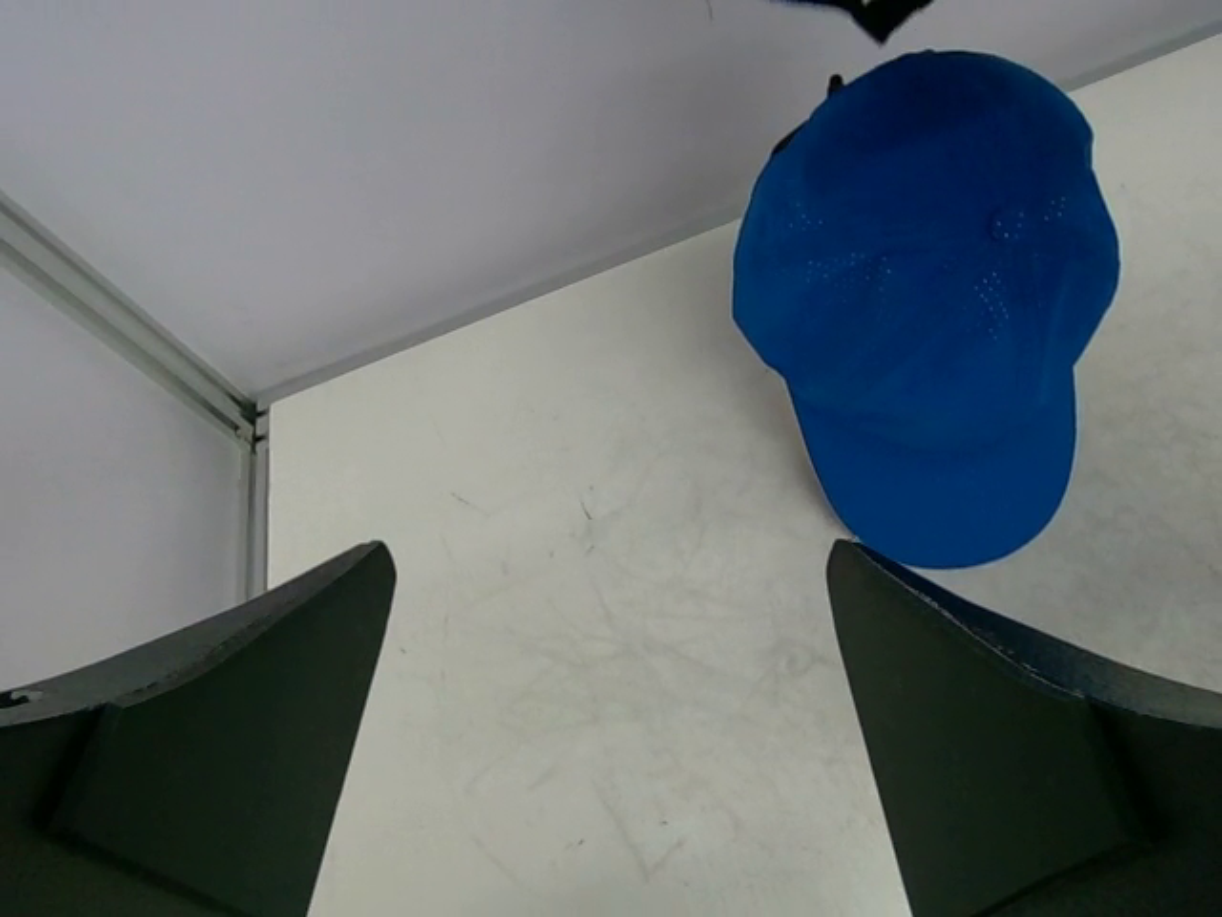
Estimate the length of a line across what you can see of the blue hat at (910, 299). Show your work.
True size ≈ 17.5 cm
Edges: (735, 257), (1086, 343)
Apparent size = sqrt((1086 - 735)^2 + (343 - 257)^2) = 361 px
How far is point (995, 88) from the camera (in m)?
0.322
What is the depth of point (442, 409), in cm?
63.0
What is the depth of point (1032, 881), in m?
0.078
